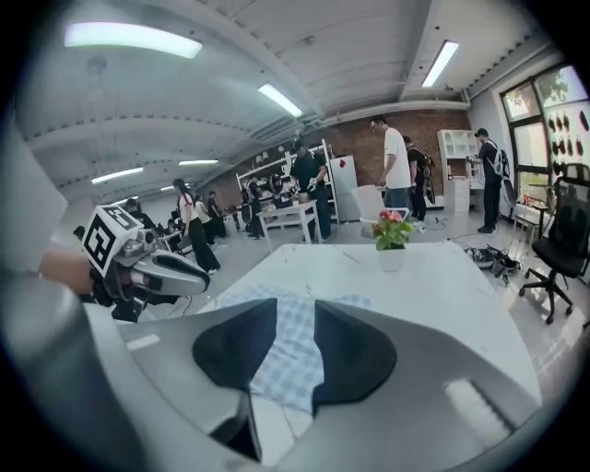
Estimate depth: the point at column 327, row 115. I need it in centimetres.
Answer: 292.8 centimetres from the camera.
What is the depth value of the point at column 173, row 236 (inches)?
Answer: Maybe 138.1 inches.
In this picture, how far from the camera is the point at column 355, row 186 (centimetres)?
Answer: Roughly 294.3 centimetres from the viewpoint.
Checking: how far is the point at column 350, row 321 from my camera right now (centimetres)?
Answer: The point at column 350, row 321 sits about 7.0 centimetres away.
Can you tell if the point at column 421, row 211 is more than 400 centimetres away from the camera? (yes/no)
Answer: no
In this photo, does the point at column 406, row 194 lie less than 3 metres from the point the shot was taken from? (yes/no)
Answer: yes
